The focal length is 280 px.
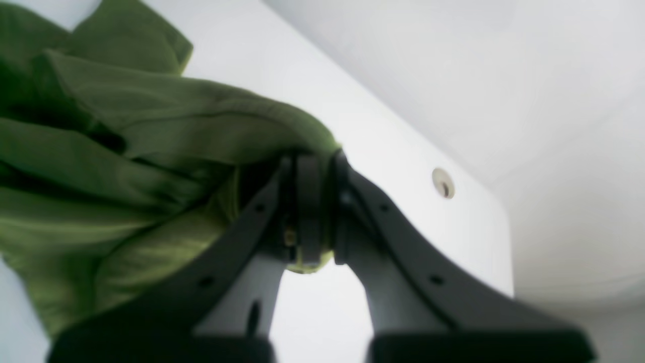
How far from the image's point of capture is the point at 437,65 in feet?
1.659

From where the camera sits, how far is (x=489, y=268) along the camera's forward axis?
1.765 feet

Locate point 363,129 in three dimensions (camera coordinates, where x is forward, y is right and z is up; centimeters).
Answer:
(49.1, 7.2, 9.4)

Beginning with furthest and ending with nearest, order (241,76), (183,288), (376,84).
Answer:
(376,84)
(241,76)
(183,288)

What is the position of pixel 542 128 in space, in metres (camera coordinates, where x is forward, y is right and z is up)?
(0.544, 0.437, 0.106)

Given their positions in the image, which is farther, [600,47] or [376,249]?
[600,47]

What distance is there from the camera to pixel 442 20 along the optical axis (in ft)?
1.483

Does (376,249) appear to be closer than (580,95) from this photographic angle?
Yes

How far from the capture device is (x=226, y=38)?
0.399 meters

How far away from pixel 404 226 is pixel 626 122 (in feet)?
2.244

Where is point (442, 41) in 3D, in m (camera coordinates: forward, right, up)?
(0.476, 0.206, 0.243)

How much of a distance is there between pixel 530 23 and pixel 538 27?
0.049 feet

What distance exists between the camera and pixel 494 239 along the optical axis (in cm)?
58.7

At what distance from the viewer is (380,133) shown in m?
0.510

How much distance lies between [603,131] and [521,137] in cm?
13.1

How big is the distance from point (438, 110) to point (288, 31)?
33.2cm

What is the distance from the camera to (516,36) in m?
0.445

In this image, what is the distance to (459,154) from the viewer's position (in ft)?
2.083

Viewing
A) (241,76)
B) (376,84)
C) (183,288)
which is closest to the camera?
(183,288)

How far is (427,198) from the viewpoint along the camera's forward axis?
51.3 centimetres

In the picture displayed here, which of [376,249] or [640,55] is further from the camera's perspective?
[640,55]

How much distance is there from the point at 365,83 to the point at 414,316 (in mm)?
539

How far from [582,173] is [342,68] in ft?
1.843
